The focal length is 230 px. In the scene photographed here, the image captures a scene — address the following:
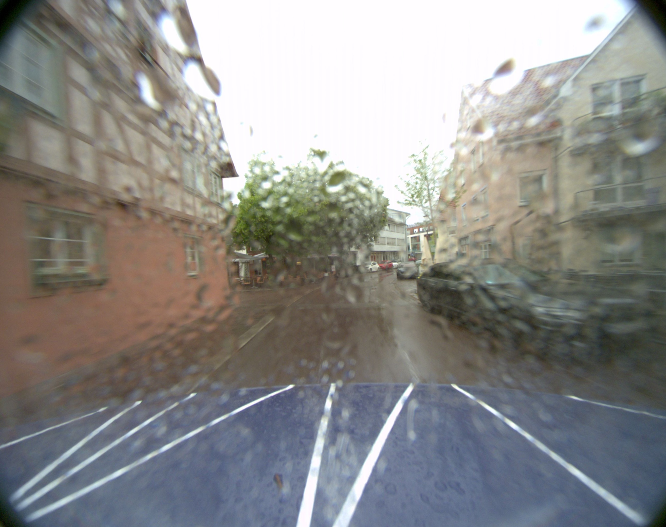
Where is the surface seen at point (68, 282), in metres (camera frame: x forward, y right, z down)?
(3.66, -4.16, 0.26)

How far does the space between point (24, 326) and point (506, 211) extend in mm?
14075

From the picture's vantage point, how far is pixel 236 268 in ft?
85.6

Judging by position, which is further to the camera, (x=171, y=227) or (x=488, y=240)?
(x=488, y=240)

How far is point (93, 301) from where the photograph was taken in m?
4.07

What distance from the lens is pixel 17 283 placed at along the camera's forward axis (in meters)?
3.11

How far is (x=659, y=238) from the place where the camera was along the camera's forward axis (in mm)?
8642

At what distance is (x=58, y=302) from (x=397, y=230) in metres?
49.3

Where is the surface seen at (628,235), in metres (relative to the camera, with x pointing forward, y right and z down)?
(8.90, 11.20, -1.16)

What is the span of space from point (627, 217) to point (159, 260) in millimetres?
14492

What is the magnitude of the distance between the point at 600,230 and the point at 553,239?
2687 mm

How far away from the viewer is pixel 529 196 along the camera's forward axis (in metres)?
10.3

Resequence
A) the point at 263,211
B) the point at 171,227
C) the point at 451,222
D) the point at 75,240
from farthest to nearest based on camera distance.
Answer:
the point at 451,222, the point at 263,211, the point at 171,227, the point at 75,240

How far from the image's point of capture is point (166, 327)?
5830mm

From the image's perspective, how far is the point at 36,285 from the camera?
330 centimetres

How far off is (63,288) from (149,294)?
186cm

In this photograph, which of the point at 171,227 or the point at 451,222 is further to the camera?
the point at 451,222

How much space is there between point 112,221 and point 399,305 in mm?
8387

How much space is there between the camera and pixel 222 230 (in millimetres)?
9034

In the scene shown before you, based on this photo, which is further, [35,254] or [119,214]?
[119,214]

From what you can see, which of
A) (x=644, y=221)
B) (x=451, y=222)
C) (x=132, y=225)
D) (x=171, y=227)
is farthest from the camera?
(x=451, y=222)

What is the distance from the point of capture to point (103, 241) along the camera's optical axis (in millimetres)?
4344

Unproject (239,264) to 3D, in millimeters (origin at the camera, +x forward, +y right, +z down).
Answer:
(23971, -9702, -161)
